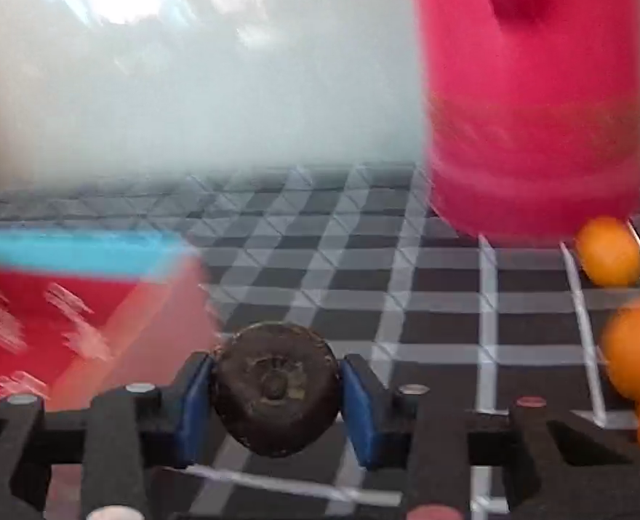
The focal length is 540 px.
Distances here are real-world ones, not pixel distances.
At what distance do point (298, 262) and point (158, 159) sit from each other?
0.810ft

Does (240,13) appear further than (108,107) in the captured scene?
No

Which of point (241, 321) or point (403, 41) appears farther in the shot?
point (403, 41)

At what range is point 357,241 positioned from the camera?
1.066 feet

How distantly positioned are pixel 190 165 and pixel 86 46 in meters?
0.16

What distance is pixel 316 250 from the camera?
1.058ft

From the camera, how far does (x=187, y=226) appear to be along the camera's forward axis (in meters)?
0.38

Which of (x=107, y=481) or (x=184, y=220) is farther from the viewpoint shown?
(x=184, y=220)

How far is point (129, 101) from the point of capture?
1.539 ft

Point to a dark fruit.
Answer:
[276,401]

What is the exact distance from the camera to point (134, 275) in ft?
0.81

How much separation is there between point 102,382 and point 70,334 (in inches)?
5.15

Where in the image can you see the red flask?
(522, 36)

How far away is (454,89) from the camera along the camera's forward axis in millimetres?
284

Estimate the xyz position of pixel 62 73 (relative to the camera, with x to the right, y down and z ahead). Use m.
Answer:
(-0.252, -0.185, 0.470)

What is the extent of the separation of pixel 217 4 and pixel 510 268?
313 millimetres

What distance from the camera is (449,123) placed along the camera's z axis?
11.71 inches

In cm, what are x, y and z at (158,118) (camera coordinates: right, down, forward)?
(-14.8, -13.0, 47.1)

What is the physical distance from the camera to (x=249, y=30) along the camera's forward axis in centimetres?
41.4
